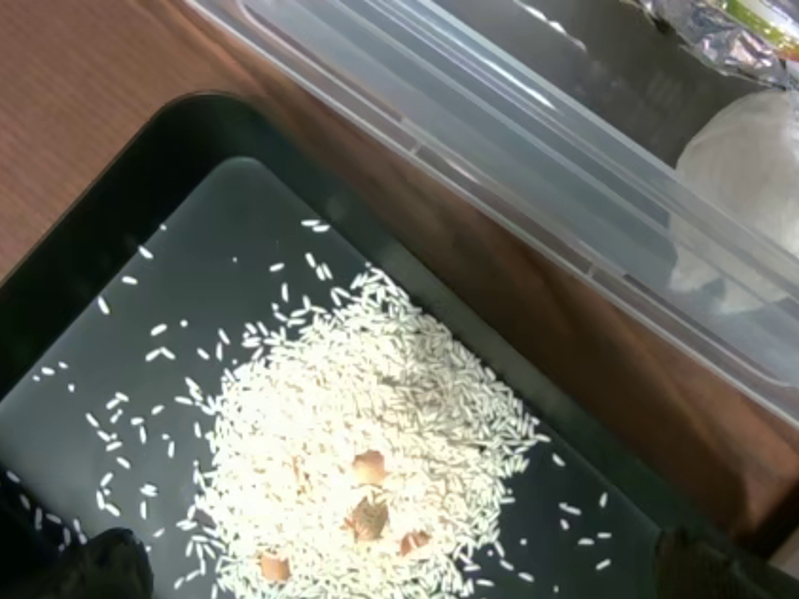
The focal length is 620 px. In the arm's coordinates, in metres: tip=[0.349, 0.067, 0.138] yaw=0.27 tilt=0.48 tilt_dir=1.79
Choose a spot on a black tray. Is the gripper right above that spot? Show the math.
Black tray: at (209, 152)
Where the gripper would land: (381, 441)
Error right in the picture ≈ -0.068 m
Error up in the picture ≈ 0.109 m
Picture right, in the arm's axes = (cos(yaw), sin(yaw)) = (cos(0.27), sin(0.27)) = (0.964, 0.267)
Picture up, in the arm's axes = (-sin(yaw), cos(yaw)) = (-0.267, 0.964)
Move = error right × picture right + error up × picture up = -0.068 × (0.964, 0.267) + 0.109 × (-0.267, 0.964) = (-0.095, 0.087) m
New position = tip + move = (0.349, 0.067) + (-0.095, 0.087) = (0.254, 0.154) m
Distance to move = √((-0.095)² + 0.087²) = 0.129 m
Lined up (within 0.02 m)? 0.129 ≥ 0.02, so no
